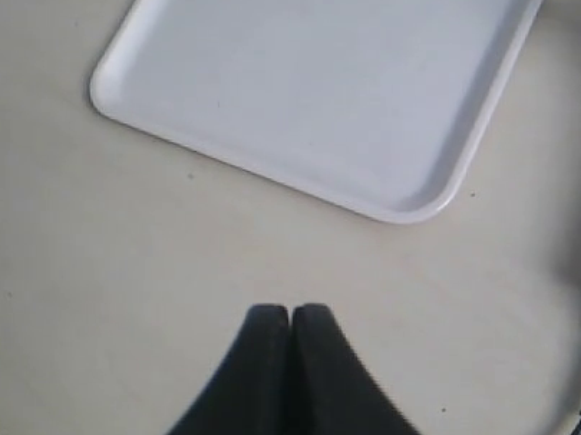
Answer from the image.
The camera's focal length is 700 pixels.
Based on the image, should the gripper go left or right to approach the tray at (322, 43)?
right
Is it true that advancing the gripper 0.7 meters would make its fingertips overshoot the tray at (322, 43)?
yes
